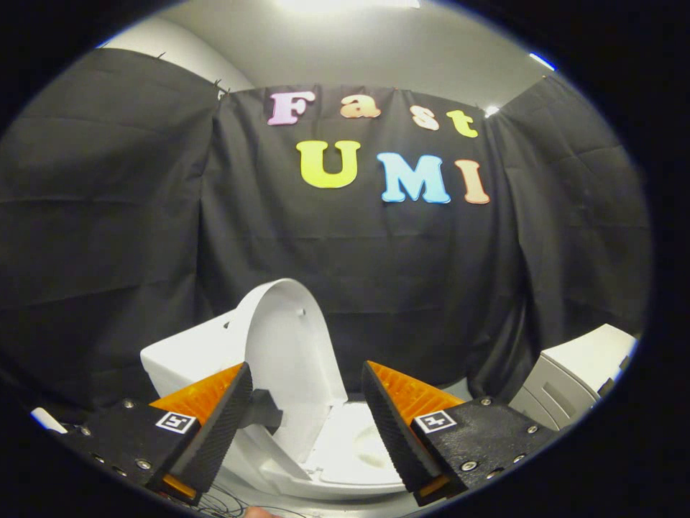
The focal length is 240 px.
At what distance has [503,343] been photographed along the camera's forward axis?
37.69 inches

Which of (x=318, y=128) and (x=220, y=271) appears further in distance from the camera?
(x=318, y=128)

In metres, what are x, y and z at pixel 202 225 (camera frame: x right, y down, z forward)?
(-0.655, -0.188, 0.942)

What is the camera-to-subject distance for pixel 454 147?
1151mm

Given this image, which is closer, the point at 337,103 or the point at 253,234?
the point at 253,234

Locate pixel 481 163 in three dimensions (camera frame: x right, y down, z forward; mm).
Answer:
(853, -663, 1151)

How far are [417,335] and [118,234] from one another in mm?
1379

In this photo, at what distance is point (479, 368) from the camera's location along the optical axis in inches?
40.28

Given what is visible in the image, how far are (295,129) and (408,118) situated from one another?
690 mm

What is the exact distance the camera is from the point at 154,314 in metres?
0.681

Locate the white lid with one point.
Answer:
[288,360]

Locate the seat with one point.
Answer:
(349, 460)

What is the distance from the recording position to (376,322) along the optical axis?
40.76 inches

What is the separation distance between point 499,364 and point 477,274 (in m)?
0.571

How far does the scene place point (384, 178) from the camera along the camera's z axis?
1.092 m

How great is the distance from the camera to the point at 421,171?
110.7 cm

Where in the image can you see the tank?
[192,355]

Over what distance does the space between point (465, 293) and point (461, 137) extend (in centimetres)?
108.8

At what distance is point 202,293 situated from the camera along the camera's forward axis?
3.052ft

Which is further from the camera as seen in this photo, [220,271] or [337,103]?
[337,103]
